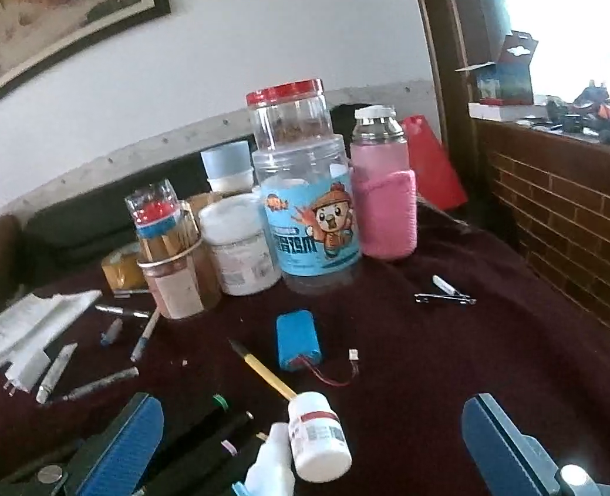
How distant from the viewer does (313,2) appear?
1.415 meters

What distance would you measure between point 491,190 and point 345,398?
1.148 meters

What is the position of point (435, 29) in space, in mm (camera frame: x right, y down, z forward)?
(541, -951, 1265)

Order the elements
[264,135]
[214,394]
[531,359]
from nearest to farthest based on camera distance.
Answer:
1. [531,359]
2. [214,394]
3. [264,135]

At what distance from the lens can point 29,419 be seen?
275 mm

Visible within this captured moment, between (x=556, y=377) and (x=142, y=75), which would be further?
(x=142, y=75)

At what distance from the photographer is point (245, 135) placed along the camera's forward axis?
160.6 centimetres

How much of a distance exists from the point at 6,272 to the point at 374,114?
5.905ft

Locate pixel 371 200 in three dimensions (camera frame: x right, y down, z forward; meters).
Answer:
(0.076, -0.056, 0.407)

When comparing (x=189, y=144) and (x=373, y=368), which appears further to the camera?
(x=189, y=144)

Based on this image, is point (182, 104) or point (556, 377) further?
point (182, 104)

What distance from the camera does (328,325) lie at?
1.129ft

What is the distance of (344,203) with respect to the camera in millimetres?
377

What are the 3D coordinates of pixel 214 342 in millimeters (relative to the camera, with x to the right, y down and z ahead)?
(-94, 96, 357)

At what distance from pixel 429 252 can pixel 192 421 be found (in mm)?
323

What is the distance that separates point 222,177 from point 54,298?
1.288ft

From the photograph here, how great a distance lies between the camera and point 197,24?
1.388m

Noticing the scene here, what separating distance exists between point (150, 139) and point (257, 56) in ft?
2.040

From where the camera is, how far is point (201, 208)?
451 mm

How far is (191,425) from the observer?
0.796 ft

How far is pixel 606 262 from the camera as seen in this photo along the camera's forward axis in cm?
63.7

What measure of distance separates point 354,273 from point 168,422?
0.254 meters

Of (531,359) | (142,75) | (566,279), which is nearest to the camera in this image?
(531,359)
